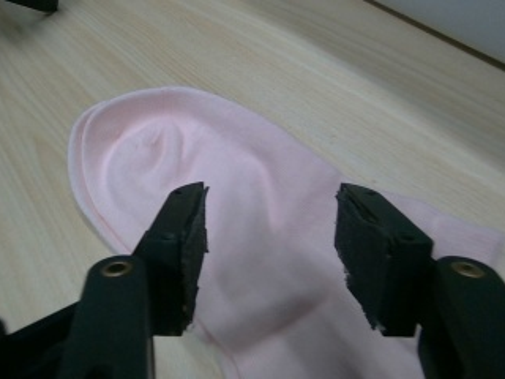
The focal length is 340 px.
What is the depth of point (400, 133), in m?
0.15
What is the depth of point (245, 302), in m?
0.13
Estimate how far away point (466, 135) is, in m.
0.14
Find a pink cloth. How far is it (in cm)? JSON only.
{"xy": [163, 138], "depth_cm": 17.2}
